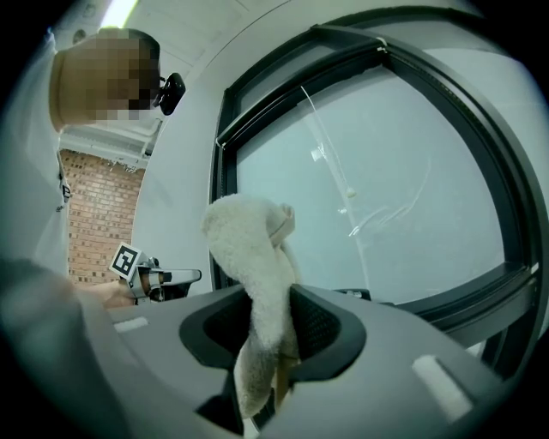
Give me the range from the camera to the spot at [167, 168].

42.4 cm.

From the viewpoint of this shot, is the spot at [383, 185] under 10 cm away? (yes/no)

No.

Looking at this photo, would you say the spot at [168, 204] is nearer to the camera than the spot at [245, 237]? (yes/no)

No.

